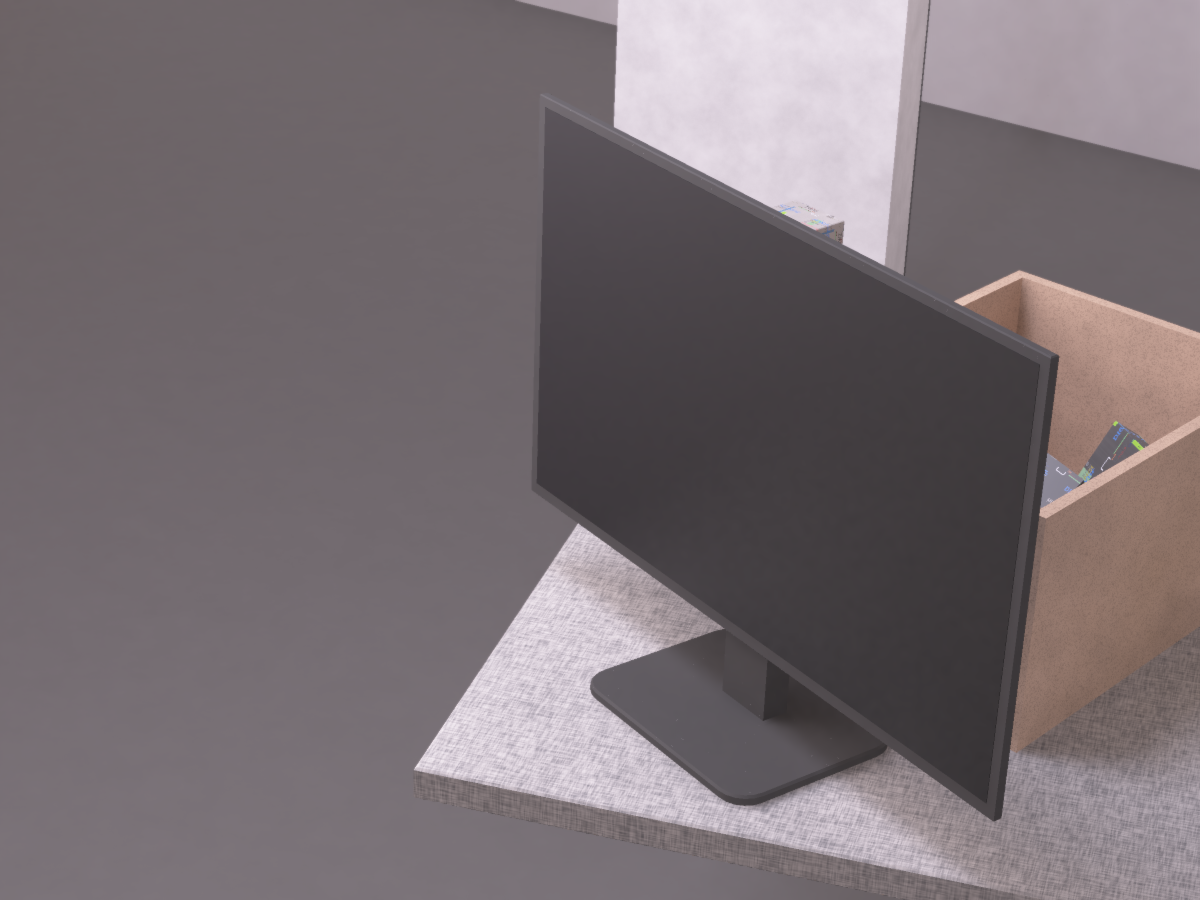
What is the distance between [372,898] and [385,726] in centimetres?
38.2

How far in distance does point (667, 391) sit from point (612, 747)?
0.295m

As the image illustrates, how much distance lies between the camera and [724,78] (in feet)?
11.229

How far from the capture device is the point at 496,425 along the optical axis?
4296 millimetres

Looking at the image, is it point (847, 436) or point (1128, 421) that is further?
point (1128, 421)

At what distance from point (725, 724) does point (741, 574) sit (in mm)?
132

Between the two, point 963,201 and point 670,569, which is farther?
point 963,201

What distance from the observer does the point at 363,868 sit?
3187mm

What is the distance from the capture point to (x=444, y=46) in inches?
239.28

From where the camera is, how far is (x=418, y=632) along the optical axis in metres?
3.694

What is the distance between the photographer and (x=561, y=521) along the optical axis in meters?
4.004

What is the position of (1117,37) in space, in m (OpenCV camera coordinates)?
(1.117, -0.890, 5.495)

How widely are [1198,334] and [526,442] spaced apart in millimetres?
2040

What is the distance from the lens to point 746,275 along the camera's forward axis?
1959 millimetres

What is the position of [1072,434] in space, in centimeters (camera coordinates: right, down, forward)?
(45.3, -1.5, 244.2)

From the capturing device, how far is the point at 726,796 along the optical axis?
201.6 centimetres

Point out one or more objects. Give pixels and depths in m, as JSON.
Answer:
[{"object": "monitor", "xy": [785, 473], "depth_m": 1.980}]
